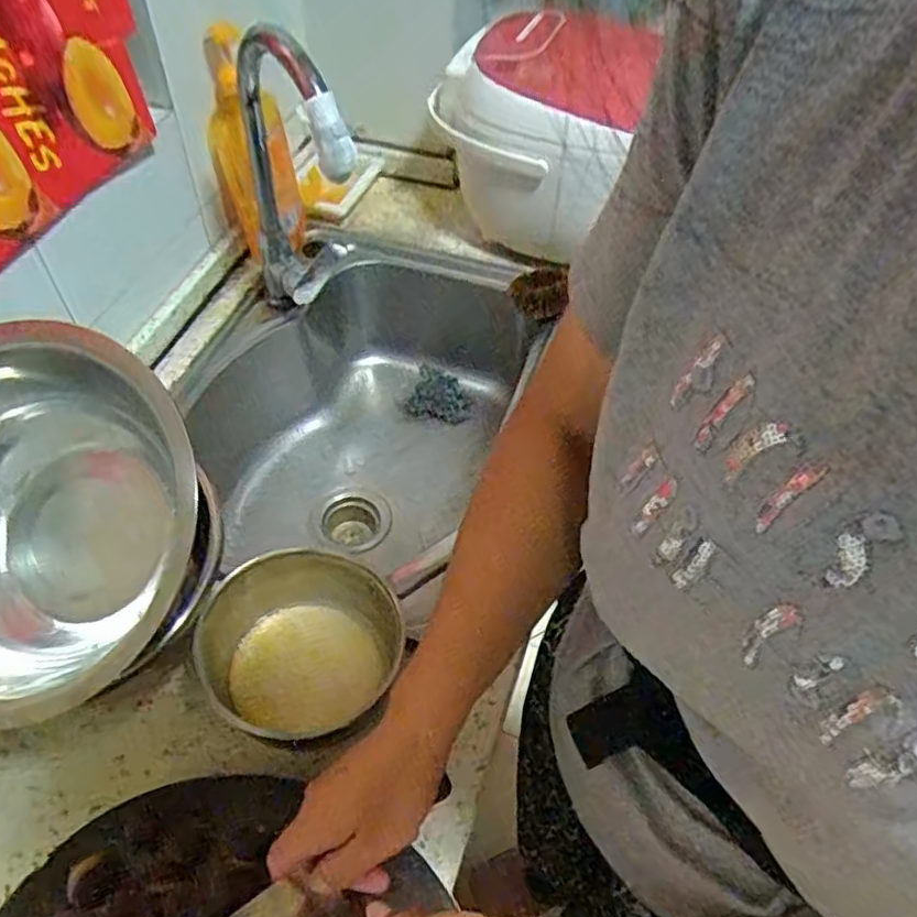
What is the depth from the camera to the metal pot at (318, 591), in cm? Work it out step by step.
Edge pixels: (192, 643), (406, 643)
Physical span across the view ≈ 18.6 cm
Span in pixels = 406 - 192 = 214 px
Focal length ≈ 690 px
Distance from the camera = focal length · physical span / span in pixels = 690 · 18.6 / 214 = 60.0 cm
